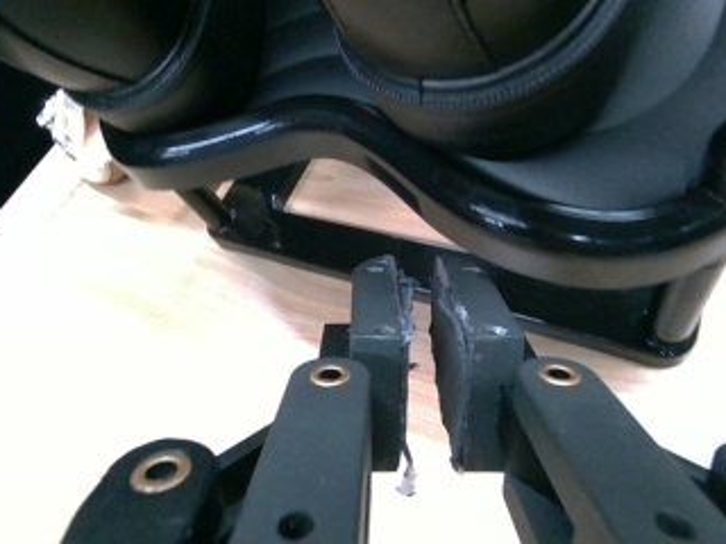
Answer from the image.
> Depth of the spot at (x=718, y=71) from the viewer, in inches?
4.4 in.
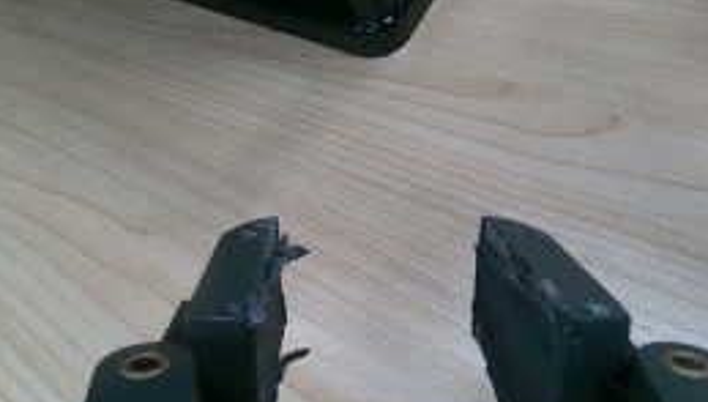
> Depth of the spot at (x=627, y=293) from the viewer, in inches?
6.1 in.
